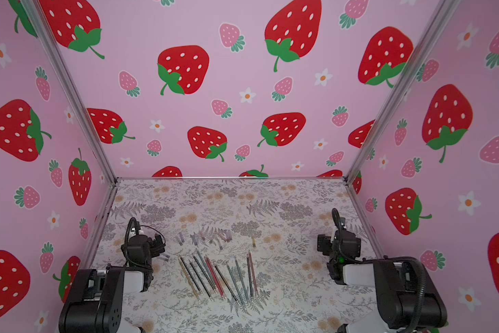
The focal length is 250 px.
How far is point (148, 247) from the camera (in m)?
0.771
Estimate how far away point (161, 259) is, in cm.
96.5
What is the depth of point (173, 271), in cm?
93.7
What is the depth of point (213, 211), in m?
1.116
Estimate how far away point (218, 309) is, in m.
0.849
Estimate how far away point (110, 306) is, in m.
0.464
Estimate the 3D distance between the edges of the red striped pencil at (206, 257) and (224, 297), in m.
0.162
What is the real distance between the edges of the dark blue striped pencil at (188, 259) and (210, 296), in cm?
16.5
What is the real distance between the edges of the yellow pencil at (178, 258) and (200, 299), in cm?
17.4
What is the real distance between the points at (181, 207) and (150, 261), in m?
0.377
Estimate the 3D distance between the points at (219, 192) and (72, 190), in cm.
61.2
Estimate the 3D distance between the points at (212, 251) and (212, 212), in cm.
19.6
